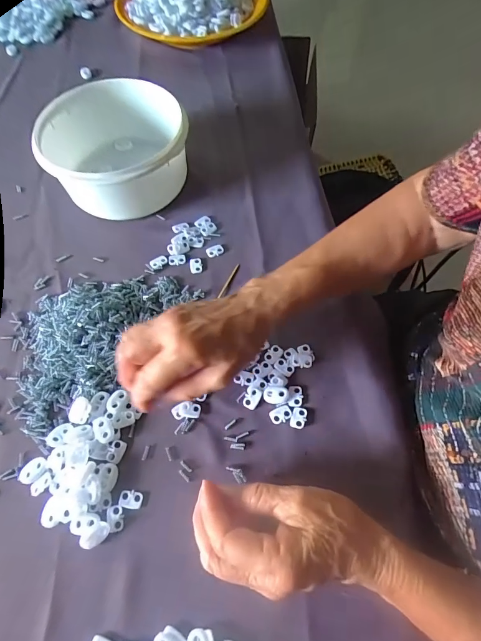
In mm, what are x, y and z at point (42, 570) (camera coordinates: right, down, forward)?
(-149, 188, 270)

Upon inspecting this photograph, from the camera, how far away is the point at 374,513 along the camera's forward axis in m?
0.28

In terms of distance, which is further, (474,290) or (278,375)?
(278,375)

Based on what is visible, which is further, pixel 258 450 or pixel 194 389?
pixel 258 450

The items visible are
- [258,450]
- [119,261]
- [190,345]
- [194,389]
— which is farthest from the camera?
[119,261]

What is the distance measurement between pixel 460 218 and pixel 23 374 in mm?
395

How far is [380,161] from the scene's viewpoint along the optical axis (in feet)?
2.79

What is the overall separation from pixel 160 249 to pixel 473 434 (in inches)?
13.05

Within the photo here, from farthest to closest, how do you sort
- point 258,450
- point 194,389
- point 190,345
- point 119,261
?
1. point 119,261
2. point 258,450
3. point 194,389
4. point 190,345

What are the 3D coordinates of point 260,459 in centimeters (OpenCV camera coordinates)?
(1.7, 11.8, 30.4)

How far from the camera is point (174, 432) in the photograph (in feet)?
1.02

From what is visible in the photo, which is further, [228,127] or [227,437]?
[228,127]

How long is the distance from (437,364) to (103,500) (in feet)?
0.95

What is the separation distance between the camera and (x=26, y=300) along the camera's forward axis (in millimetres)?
372

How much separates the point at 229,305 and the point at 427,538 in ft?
0.76

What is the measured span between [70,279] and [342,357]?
0.955 feet

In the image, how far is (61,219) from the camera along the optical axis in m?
0.41

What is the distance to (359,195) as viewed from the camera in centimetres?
73.6

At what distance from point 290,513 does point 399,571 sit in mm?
77

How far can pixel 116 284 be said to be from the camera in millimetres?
376

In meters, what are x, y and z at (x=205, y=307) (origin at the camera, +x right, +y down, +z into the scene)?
(-0.027, -0.010, 0.276)

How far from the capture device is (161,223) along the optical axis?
0.42 meters

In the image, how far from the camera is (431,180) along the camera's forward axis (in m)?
0.28
